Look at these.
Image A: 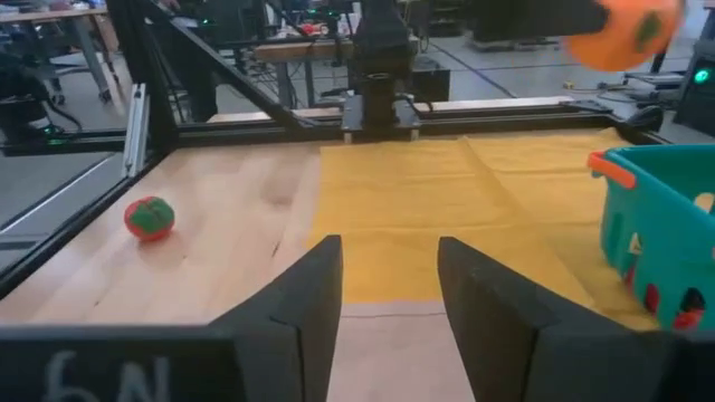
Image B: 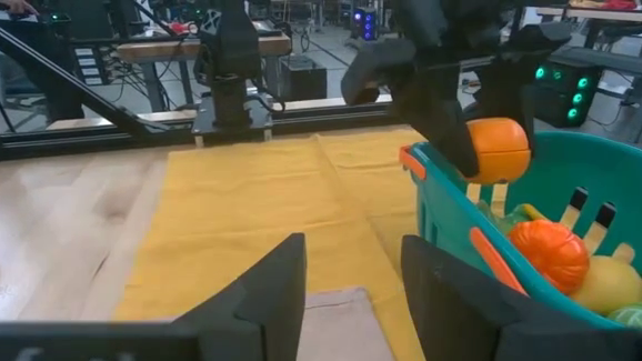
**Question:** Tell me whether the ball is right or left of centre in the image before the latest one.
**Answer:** Left.

